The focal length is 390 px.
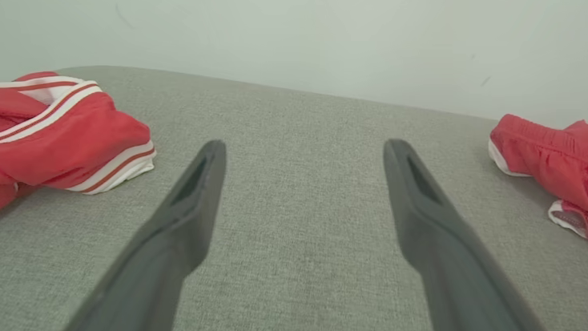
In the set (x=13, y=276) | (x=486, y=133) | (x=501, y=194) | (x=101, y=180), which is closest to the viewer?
(x=13, y=276)

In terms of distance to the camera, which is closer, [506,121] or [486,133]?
[506,121]

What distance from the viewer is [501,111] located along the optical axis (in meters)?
0.635

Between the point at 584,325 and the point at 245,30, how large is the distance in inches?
21.75

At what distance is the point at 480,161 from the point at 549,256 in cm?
11.7

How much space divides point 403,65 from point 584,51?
279 mm

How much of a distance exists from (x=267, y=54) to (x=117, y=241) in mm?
448

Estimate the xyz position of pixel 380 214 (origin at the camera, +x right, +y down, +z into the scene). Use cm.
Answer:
(6.4, 3.5, 28.3)

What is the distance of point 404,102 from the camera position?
646 millimetres

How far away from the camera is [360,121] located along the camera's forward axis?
408mm

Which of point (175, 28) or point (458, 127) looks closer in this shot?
point (458, 127)

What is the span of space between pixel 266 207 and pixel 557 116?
59.3cm

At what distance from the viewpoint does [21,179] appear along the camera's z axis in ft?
0.787

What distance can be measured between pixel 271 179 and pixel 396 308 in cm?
13.1

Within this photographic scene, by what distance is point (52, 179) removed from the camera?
0.830ft

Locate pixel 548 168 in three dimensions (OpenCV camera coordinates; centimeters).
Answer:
(20.0, 0.3, 29.7)

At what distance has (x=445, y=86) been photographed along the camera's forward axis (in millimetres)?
625

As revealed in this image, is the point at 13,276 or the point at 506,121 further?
the point at 506,121

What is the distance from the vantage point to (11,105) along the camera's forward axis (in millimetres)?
267

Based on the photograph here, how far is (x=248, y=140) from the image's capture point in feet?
1.142

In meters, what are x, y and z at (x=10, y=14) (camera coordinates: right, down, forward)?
(-0.481, -0.255, 0.632)

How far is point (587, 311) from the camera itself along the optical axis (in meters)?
0.233

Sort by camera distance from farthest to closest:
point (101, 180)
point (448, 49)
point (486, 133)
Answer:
point (448, 49)
point (486, 133)
point (101, 180)
